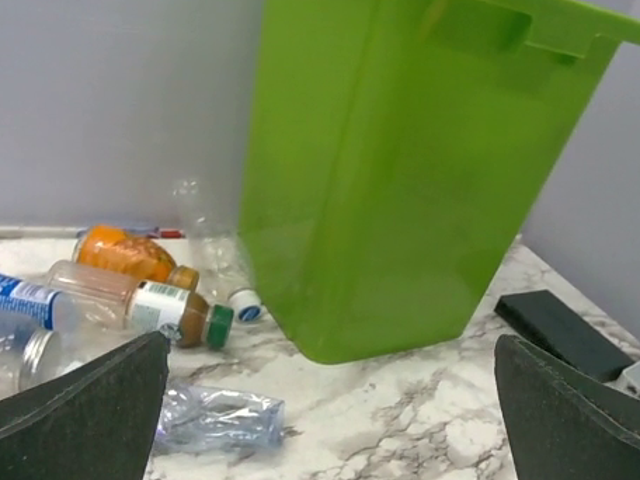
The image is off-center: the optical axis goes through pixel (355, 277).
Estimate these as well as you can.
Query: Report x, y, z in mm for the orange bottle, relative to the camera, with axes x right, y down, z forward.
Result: [-245, -31, 539]
